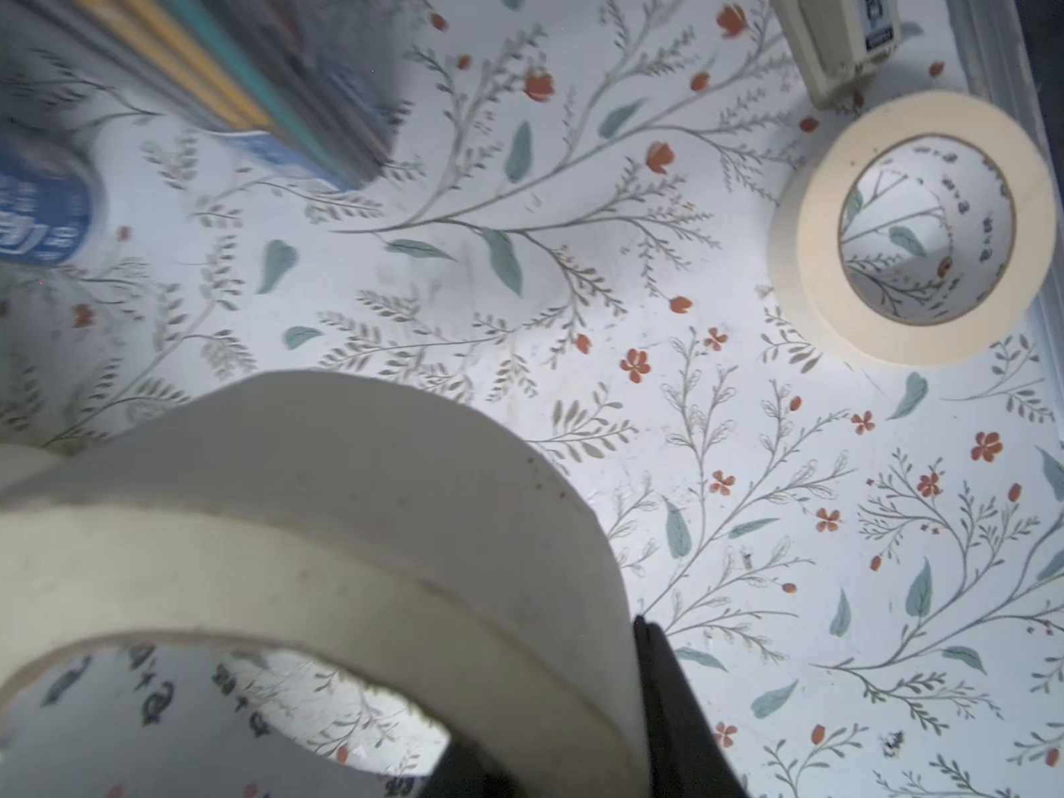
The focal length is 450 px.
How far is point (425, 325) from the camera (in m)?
0.256
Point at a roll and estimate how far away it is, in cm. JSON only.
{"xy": [913, 229], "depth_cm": 24.4}
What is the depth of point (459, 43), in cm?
24.6
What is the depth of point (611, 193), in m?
0.248
